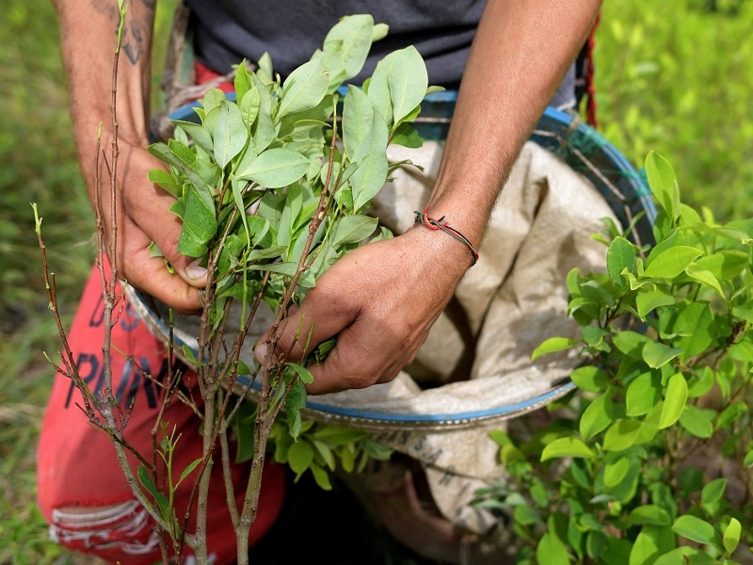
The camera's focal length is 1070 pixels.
Q1. What's nearer the camera in this picture, the blue rim of basket or point [324, 328]?
A1. point [324, 328]

Q2. Distance of the red string bracelet from the lens? A rough figure will do. Don't use digits.
A2. eight hundred thirty-seven millimetres

Q3. Can you tell if point [671, 332] is closer to the camera than point [653, 476]?
A3. yep

Q4. point [396, 27] further than 540 millimetres from cam
A4. yep

